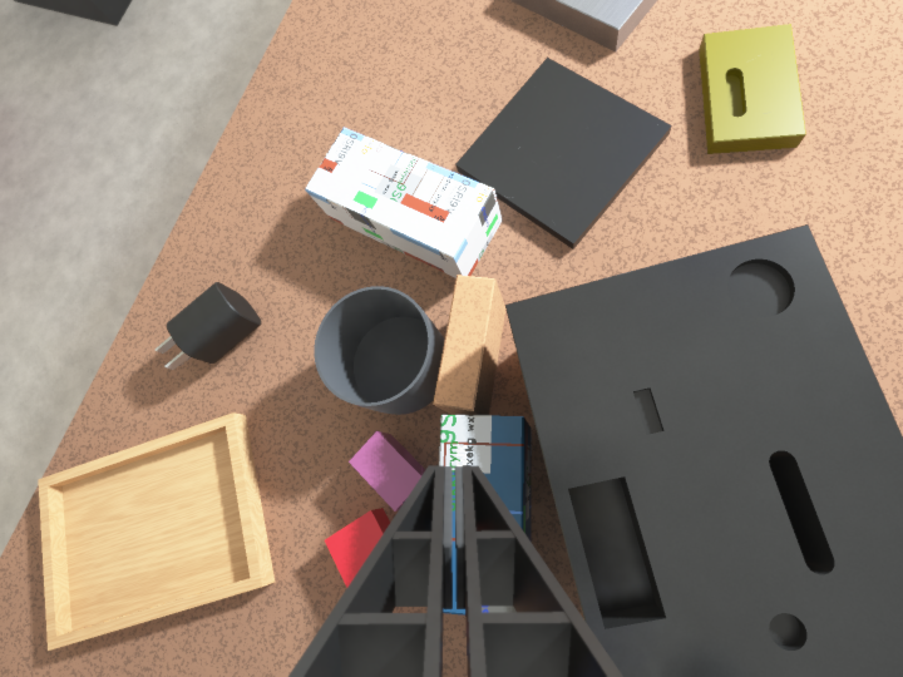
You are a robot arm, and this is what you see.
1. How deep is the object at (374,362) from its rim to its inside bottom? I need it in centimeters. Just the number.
5
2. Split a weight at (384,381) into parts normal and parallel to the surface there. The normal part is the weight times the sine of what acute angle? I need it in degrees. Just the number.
90
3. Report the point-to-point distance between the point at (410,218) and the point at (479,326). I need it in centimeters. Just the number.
7
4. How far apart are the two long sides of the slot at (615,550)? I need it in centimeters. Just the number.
2
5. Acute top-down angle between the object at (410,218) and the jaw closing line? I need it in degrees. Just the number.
30
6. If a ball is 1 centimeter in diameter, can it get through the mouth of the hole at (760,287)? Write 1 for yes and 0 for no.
1
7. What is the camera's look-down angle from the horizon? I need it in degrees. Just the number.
72
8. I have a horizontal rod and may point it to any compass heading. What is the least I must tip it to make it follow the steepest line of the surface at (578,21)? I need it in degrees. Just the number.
90
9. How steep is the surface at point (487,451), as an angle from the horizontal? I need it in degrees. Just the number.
0
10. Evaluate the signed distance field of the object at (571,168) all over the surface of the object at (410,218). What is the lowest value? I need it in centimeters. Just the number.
1
